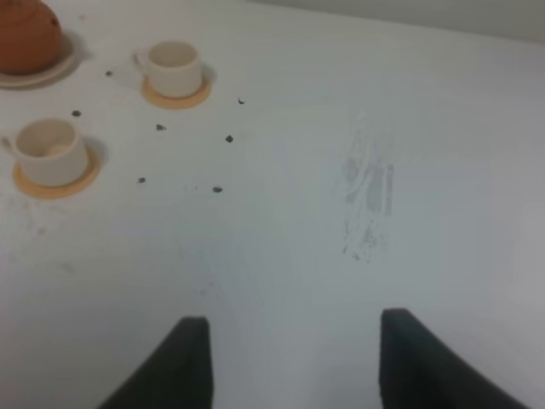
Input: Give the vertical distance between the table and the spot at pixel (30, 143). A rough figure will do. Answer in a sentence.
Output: Relative to the table, the height of the spot at pixel (30, 143) is 3 centimeters.
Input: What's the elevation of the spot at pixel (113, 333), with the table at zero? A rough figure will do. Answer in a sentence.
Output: Measured up from the table, the spot at pixel (113, 333) is at 0 centimeters.
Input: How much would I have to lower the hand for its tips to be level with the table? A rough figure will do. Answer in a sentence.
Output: To bring its tips level with the table, the hand must descend 23 centimeters.
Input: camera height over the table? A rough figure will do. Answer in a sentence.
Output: The camera is 34 centimeters above the table.
